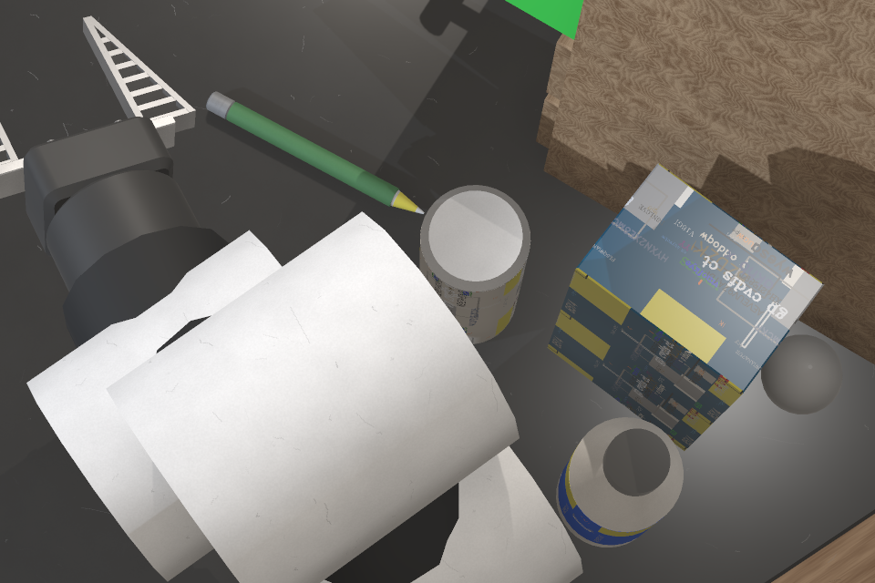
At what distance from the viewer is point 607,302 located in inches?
32.59

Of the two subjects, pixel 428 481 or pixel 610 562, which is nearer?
pixel 428 481

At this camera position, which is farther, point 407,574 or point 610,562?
point 610,562

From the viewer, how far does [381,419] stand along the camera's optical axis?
2.165ft

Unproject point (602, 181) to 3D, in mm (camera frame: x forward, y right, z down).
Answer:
(974, 88, -59)

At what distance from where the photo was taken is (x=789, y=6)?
67.2 centimetres

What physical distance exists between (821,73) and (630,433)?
209mm

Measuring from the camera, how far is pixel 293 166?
1.012 metres

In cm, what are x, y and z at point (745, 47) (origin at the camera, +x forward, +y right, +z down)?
(72.5, 12.3, -9.7)

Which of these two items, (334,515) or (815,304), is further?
(815,304)

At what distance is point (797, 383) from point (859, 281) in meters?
0.081

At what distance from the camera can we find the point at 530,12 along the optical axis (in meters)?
0.852

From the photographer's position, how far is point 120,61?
3.031 ft

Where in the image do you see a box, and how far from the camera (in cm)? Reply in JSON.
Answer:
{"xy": [678, 308], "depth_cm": 81.1}

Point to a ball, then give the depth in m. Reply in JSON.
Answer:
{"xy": [802, 374], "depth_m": 0.946}

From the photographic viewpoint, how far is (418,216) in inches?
39.63

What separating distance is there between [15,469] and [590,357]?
1.026 feet

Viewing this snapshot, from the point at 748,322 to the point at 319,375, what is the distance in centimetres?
23.8

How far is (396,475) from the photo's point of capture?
67.0cm
